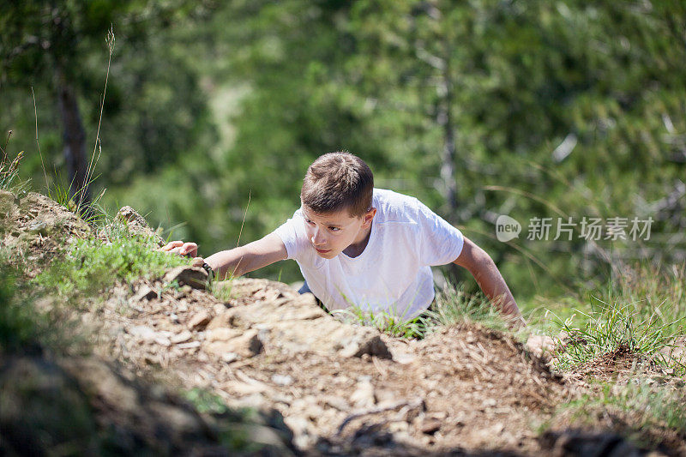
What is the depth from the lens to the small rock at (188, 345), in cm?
245.1
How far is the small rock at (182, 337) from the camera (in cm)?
248.0
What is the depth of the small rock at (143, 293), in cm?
265.8
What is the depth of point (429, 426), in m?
2.17
